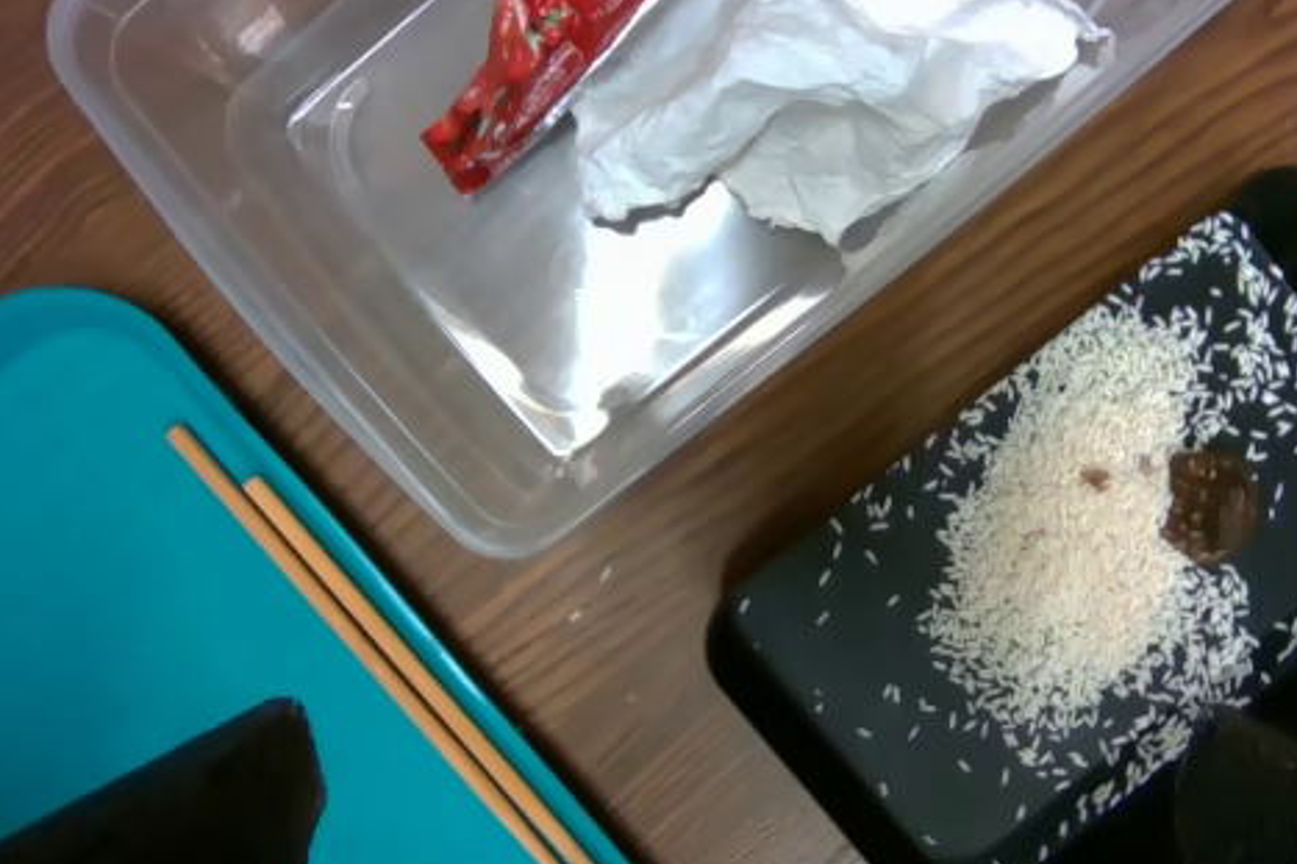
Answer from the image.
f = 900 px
**To reach the red wrapper at pixel 545,40, which way would the brown scrap at pixel 1209,495 need to slide across the image, right or left?
1: right
2: left**
2

**is a 1.6 centimetres opening between the fingers too small for the brown scrap at pixel 1209,495?
1: No
2: Yes**
2

**If the robot picked up the brown scrap at pixel 1209,495 and carried it over to the red wrapper at pixel 545,40, would it move up or down in the image?
1: down
2: up**
2

